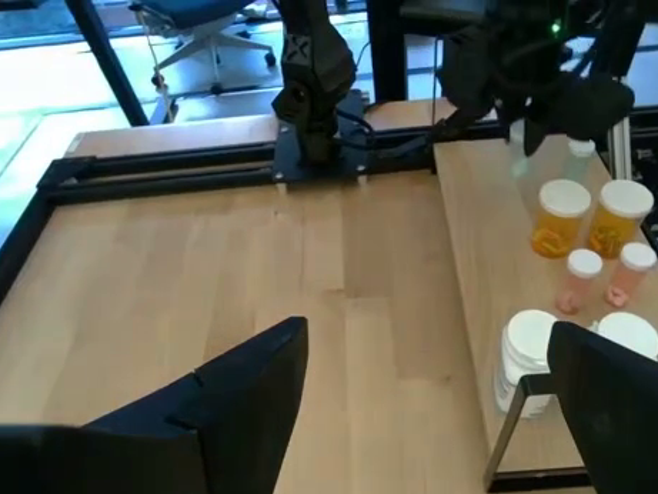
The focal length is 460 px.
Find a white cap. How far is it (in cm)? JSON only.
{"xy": [563, 193], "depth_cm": 42.2}
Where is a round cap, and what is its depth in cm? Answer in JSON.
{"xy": [627, 199], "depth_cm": 41.4}
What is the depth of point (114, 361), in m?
0.456
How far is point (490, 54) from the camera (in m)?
0.359
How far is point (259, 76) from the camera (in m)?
2.515
